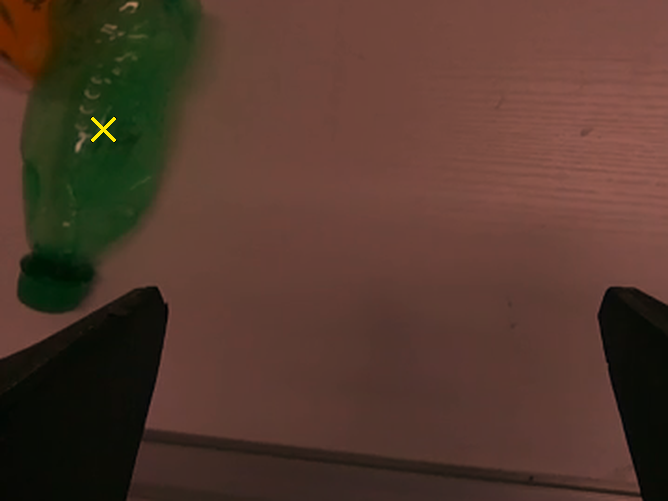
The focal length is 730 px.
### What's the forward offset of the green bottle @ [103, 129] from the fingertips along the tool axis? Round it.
Approximately 14 cm.

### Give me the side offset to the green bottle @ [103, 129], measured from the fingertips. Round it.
12 cm left.

